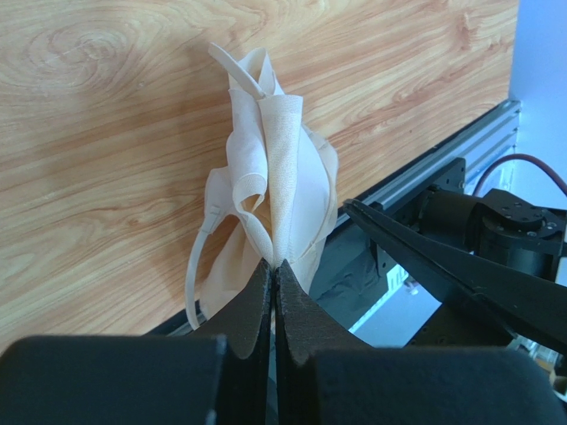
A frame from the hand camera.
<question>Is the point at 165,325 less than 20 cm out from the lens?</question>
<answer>No</answer>
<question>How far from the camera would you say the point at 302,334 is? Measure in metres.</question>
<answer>0.076 m, roughly.</answer>
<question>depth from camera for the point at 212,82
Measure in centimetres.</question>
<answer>It's roughly 23.4 cm from the lens.</answer>
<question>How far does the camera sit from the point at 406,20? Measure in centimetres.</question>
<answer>35.5 cm.</answer>
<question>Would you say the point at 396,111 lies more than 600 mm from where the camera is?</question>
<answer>No</answer>
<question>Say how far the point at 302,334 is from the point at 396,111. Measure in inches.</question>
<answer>Straight line: 13.6 in.</answer>
